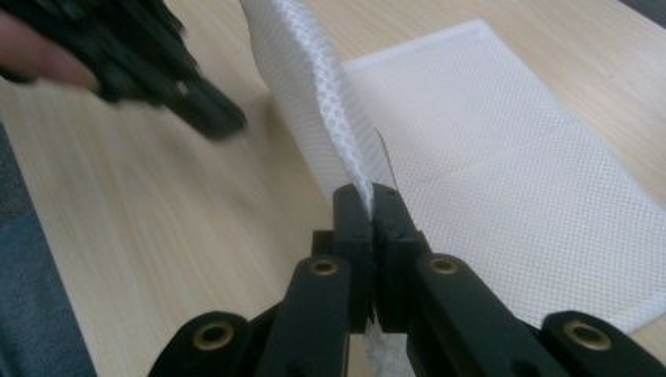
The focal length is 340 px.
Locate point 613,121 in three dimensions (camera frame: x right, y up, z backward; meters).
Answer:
(0.239, 0.057, -0.286)

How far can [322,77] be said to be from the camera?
10.9cm

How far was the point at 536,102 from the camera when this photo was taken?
29.4cm

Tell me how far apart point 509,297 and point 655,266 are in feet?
0.364

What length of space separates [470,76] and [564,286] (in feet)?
0.616

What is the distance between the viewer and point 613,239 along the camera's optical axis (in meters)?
0.244

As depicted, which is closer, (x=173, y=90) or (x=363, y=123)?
(x=363, y=123)

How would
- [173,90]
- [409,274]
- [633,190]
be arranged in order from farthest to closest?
[633,190]
[173,90]
[409,274]

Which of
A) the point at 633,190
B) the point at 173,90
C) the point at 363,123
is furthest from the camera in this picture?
the point at 633,190

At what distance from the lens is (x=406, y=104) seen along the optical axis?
0.291 metres

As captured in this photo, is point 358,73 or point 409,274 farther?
point 358,73

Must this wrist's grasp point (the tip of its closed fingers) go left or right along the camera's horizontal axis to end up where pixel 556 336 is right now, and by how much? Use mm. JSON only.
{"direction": "right", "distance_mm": 27}

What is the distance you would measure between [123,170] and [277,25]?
0.642ft

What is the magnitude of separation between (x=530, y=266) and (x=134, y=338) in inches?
10.25

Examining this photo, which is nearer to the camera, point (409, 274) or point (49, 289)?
point (409, 274)

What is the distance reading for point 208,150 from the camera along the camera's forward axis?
0.266 metres

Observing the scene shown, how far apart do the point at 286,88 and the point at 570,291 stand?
0.748ft

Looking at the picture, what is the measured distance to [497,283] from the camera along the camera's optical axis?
0.747 ft

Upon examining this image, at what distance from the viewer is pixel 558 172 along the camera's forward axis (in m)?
0.267

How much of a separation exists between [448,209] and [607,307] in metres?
0.118

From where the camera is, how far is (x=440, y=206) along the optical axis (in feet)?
0.824

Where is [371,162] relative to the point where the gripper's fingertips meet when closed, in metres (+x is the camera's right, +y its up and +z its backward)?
(0.004, 0.017, -0.001)

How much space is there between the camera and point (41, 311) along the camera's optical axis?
0.273m

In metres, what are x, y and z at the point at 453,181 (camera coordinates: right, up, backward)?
(0.093, 0.006, -0.261)

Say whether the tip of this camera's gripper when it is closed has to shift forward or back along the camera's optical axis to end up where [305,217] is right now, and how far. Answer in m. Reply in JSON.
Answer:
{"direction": "forward", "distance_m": 0.131}

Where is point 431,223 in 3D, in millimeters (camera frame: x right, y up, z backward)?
(71, -25, -244)

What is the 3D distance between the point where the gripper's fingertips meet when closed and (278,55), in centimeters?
7.2
